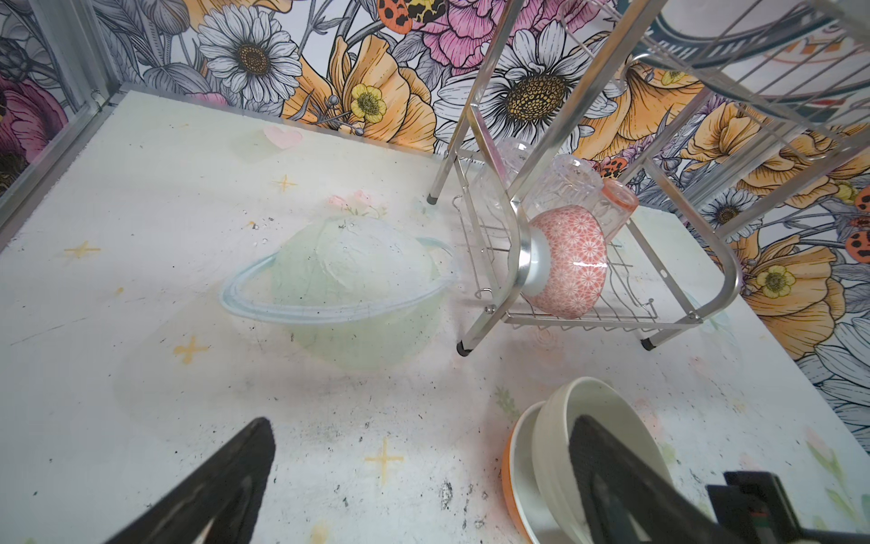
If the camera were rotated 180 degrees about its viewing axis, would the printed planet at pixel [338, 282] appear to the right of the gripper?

Yes.

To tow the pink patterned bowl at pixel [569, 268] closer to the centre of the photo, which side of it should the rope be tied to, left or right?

Left.

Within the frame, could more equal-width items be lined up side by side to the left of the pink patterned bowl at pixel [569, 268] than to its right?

Yes.

